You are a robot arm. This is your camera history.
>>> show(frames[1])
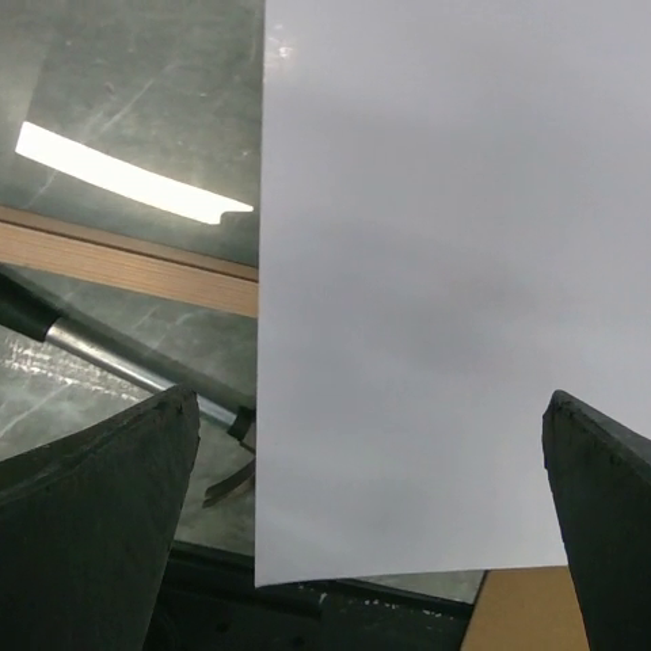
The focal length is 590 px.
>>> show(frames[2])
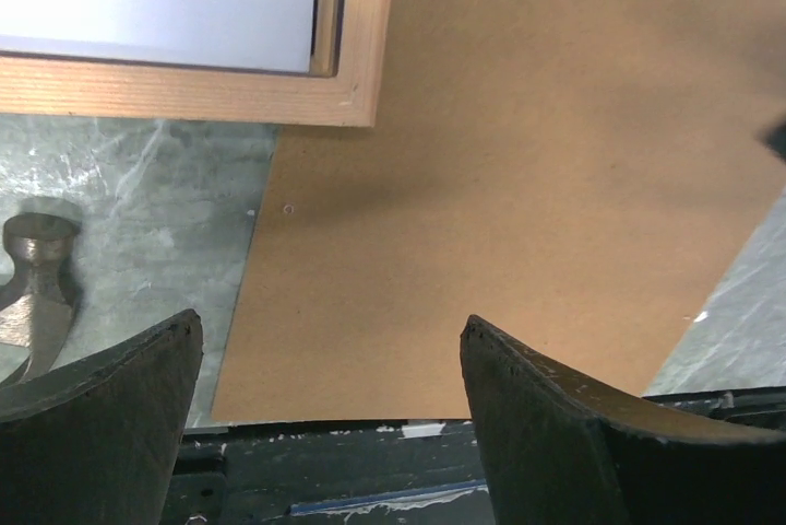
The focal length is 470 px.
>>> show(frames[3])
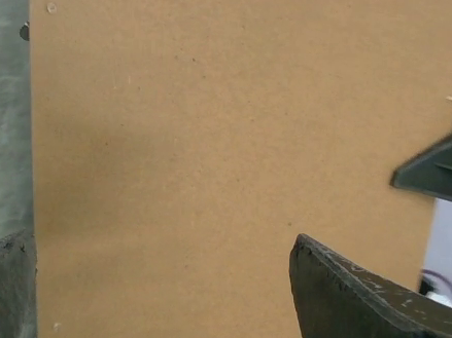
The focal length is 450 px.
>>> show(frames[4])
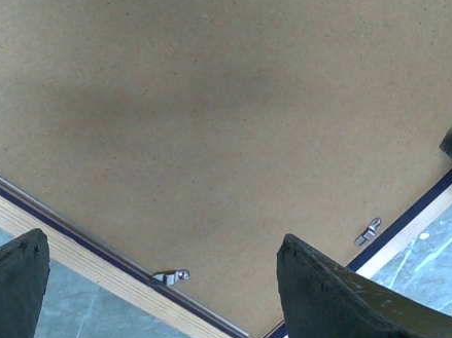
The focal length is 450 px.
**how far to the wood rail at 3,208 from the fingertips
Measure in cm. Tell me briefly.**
It's 9.8cm.

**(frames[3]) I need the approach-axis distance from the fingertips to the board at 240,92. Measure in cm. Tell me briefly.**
13.0cm forward.

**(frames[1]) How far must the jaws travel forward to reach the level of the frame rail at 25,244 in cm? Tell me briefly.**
Something like 8.2cm.

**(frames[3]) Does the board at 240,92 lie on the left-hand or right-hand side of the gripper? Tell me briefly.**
Easy: right.

